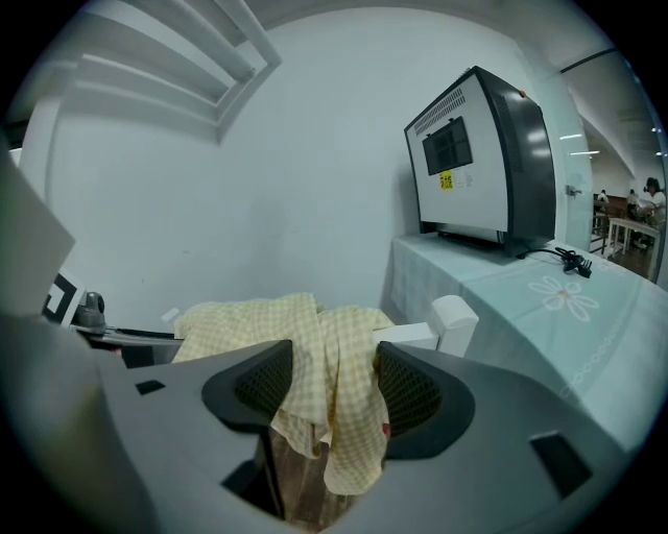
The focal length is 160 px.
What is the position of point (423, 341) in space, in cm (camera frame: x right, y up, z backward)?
(6.5, -5.4, -9.6)

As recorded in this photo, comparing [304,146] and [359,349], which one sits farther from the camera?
[304,146]

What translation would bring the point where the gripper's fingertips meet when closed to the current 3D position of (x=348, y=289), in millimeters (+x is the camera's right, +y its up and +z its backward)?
(104, -86, -831)

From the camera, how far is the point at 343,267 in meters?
0.90

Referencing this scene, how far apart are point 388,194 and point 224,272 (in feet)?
3.34

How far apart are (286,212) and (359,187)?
0.42 m

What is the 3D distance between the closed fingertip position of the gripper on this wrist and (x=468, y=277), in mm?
340

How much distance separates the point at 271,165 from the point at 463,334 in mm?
1011

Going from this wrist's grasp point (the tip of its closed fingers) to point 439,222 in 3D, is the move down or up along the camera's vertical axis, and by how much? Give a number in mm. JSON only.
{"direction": "up", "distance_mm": 213}

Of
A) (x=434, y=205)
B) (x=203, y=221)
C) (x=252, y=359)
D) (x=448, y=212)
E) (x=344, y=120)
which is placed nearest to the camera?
(x=252, y=359)

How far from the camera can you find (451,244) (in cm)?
48.3

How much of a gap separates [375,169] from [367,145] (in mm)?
131

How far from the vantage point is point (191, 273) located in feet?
2.06

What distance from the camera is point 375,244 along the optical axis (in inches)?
32.57

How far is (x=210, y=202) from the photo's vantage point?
0.76 m

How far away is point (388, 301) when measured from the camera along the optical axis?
923 millimetres

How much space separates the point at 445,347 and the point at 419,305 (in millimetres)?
479

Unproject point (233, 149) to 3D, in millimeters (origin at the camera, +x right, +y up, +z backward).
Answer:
(-619, 733, -752)

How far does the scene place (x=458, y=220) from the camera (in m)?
0.40

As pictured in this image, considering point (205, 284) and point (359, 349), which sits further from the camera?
point (205, 284)

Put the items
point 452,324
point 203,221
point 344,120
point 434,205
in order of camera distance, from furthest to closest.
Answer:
1. point 203,221
2. point 344,120
3. point 434,205
4. point 452,324

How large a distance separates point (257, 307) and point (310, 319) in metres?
0.05

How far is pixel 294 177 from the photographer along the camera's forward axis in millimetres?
771

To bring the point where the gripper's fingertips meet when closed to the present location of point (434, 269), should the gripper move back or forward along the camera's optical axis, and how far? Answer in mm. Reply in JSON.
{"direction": "forward", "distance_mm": 271}

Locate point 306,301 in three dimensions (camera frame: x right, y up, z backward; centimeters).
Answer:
(-2.0, -2.7, -11.7)

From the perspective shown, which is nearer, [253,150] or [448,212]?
[448,212]

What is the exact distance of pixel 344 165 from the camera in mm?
716
